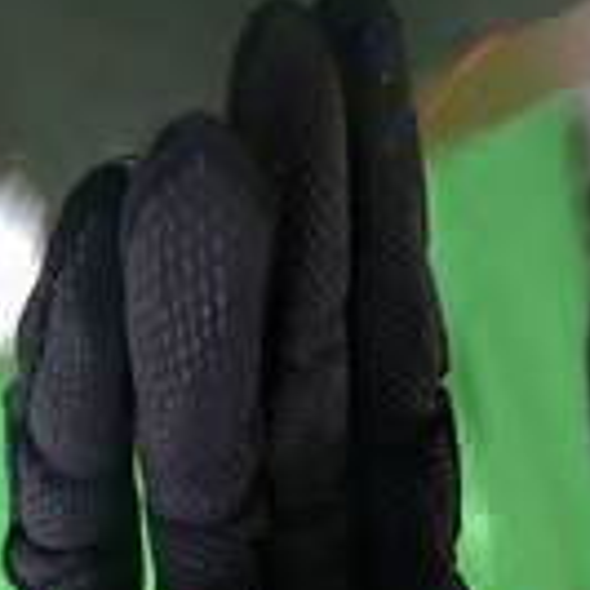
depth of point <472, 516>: 4.2 ft
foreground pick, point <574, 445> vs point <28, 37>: Point <28, 37>
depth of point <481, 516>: 4.2 ft
